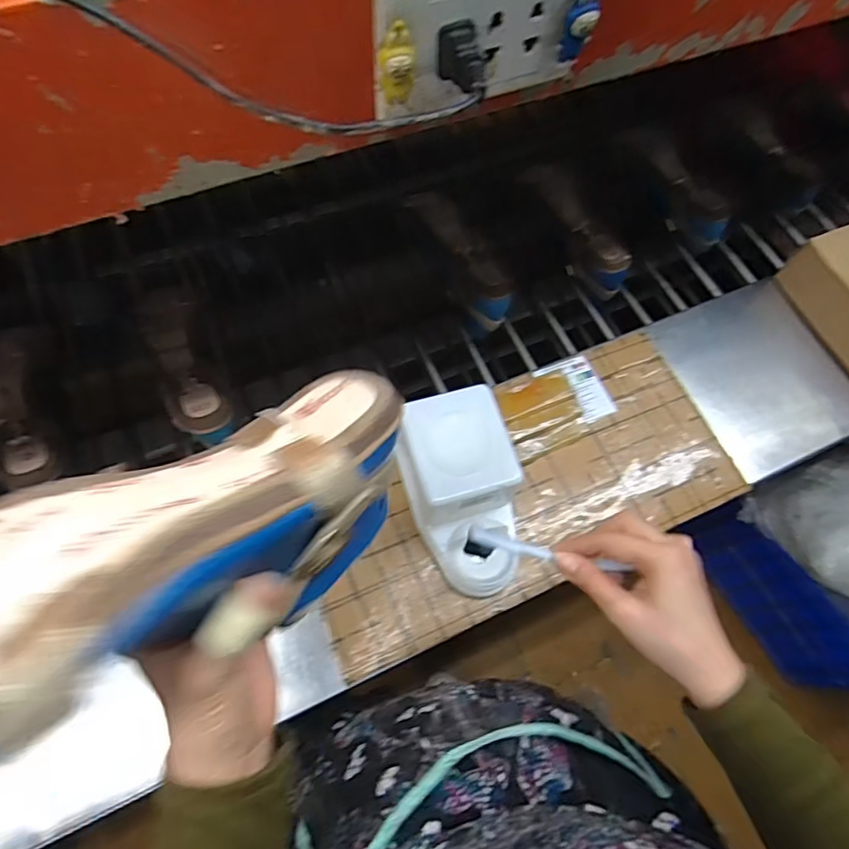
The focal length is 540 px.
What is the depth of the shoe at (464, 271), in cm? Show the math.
Opposite edges: (429, 192), (496, 330)
Actual span across the view ≈ 21.4 cm
Apparent span = √((496 − 429)² + (330 − 192)²) = 153 px
Depth = focal length × actual span / apparent span = 540 × 21.4 / 153 = 75.5 cm
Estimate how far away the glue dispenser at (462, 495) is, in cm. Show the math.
Opposite edges: (438, 395), (497, 592)
Actual span across the view ≈ 20.7 cm
Apparent span = √((497 − 438)² + (592 − 395)²) = 206 px
Depth = focal length × actual span / apparent span = 540 × 20.7 / 206 = 54.3 cm
